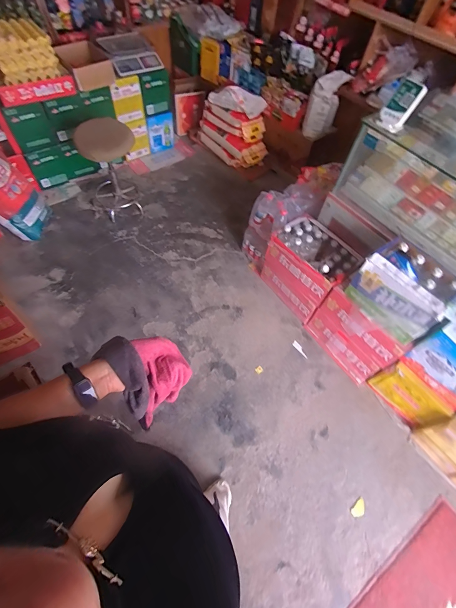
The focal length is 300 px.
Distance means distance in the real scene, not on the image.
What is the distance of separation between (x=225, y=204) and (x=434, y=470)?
185.3cm

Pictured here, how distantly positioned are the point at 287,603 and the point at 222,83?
9.139ft

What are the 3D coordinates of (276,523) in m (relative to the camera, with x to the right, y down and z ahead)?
(0.190, 0.859, 1.167)

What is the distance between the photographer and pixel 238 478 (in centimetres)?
123.1

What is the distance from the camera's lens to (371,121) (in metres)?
1.108

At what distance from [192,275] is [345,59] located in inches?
64.96

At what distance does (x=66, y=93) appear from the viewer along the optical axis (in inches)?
64.28

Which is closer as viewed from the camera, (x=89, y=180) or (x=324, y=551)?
(x=324, y=551)

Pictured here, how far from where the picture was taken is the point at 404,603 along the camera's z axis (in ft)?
3.455

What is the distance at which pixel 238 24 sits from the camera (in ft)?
6.667

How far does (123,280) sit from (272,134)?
137.8cm

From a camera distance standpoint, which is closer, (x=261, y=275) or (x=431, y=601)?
(x=431, y=601)

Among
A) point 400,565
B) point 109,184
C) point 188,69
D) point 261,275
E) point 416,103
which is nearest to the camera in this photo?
point 416,103

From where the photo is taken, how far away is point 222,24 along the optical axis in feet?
6.441

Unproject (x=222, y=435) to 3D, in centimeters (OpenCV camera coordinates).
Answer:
(-2.3, 57.4, 130.4)

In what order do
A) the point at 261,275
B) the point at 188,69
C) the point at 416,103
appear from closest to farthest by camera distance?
the point at 416,103 → the point at 261,275 → the point at 188,69

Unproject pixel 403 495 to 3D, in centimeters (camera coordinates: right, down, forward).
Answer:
(71.7, 78.3, 121.7)

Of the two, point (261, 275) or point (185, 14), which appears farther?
point (185, 14)

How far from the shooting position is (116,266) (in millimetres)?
1705

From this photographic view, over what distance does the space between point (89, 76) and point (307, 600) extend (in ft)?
8.600

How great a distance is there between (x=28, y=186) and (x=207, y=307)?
4.009 ft

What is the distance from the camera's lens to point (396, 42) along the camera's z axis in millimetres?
1598

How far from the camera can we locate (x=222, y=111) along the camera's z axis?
77.78 inches
